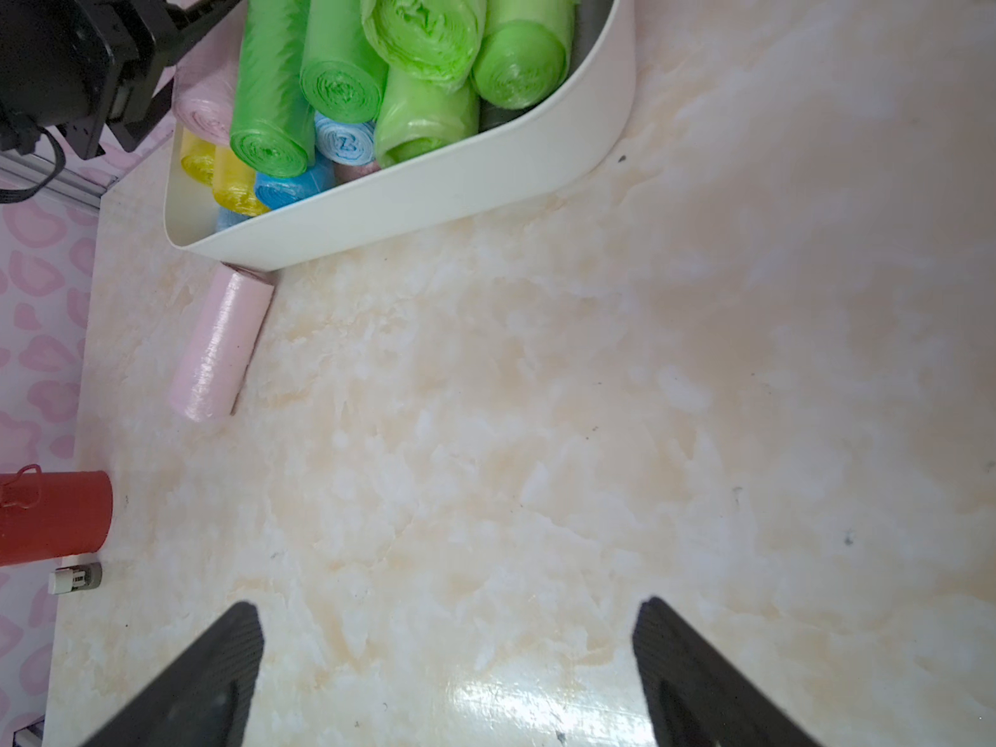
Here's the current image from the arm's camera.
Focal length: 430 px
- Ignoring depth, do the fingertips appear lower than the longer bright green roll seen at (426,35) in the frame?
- yes
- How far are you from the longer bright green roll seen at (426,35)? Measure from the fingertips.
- 21.9 cm
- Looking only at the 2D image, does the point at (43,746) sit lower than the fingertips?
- yes
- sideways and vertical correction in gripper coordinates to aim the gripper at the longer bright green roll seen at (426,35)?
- left: 0.8 cm and up: 13.2 cm
